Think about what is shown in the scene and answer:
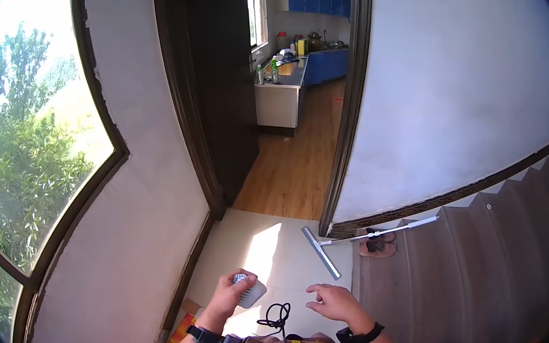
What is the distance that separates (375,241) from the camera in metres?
1.164

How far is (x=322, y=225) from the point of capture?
139.3 centimetres

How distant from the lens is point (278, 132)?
2.218m

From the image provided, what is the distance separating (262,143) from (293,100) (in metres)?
0.549

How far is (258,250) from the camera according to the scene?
4.572 ft

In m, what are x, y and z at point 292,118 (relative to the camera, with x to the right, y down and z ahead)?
(0.192, -0.556, 2.131)

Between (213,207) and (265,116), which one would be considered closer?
(213,207)

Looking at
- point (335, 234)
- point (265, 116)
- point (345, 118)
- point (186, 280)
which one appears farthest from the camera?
point (265, 116)

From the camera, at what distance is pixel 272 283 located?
121.1 centimetres

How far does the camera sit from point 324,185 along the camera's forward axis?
1831 mm

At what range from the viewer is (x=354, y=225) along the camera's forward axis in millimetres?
1302

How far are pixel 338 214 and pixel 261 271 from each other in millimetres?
620

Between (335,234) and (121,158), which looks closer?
(121,158)

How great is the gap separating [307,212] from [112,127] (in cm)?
142.5

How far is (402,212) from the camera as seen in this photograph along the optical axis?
1.125 m

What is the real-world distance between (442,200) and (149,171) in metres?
1.656

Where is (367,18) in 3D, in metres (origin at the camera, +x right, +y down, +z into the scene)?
(0.334, -0.542, 0.543)

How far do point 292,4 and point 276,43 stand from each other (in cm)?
69.6

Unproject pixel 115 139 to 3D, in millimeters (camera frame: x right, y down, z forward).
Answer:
(-609, -118, 627)

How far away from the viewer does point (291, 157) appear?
2.105 metres

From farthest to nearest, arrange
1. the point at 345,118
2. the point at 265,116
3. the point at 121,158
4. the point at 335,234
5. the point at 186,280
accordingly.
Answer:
the point at 265,116, the point at 335,234, the point at 186,280, the point at 345,118, the point at 121,158

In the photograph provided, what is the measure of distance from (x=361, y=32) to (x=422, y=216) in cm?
109.1
